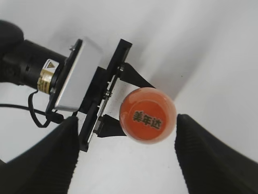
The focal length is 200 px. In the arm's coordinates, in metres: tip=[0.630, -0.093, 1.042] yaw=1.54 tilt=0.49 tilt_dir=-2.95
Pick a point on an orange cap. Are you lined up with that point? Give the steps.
Orange cap: at (148, 115)
Spot straight below the gripper: (132, 124)
Gap right in the image ~ 0.012 m
Gap up in the image ~ 0.007 m
Image right, in the arm's axes = (cos(yaw), sin(yaw)) = (cos(1.54), sin(1.54)) = (0.031, 1.000)
Image up, in the arm's axes = (-sin(yaw), cos(yaw)) = (-1.000, 0.031)
Move = gap right * image right + gap up * image up = 0.012 * (0.031, 1.000) + 0.007 * (-1.000, 0.031) = (-0.007, 0.012) m
Target = tip + move = (0.630, -0.093) + (-0.007, 0.012) = (0.623, -0.081) m
Length of the move = sqrt((-0.007)**2 + 0.012**2) = 0.014 m
Lined up (within 0.02 m)? 0.014 < 0.02, so yes
